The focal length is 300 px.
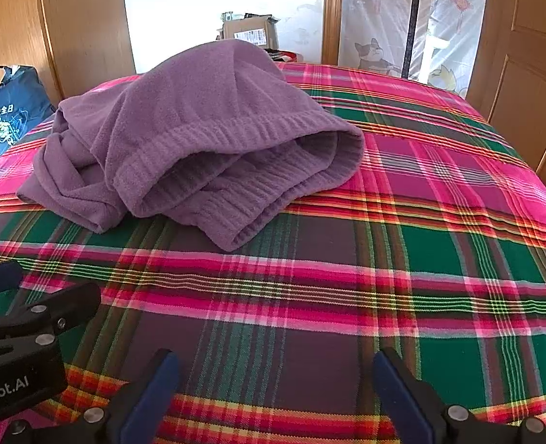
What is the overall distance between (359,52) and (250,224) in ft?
5.300

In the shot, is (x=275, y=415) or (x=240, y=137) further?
(x=240, y=137)

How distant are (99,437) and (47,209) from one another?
0.225 meters

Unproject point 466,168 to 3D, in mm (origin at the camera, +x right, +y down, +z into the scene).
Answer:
(185, -60, 242)

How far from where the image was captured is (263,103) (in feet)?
0.591

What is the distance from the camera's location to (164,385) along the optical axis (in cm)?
8.9

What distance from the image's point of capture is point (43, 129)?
0.379m

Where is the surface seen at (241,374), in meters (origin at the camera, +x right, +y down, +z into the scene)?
(-0.013, 0.063, 0.110)

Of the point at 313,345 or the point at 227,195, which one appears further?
the point at 227,195

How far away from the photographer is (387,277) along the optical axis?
5.79 inches

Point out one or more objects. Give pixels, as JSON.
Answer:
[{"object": "wooden door", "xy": [545, 54]}]

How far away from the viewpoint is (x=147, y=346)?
4.73 inches

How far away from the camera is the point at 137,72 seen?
4.480ft

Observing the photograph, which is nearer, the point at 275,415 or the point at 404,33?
the point at 275,415

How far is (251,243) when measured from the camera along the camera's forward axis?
16.6 cm

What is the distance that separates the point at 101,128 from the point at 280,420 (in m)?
0.181

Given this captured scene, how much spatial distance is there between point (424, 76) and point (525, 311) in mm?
1717

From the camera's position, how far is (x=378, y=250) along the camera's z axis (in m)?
0.162
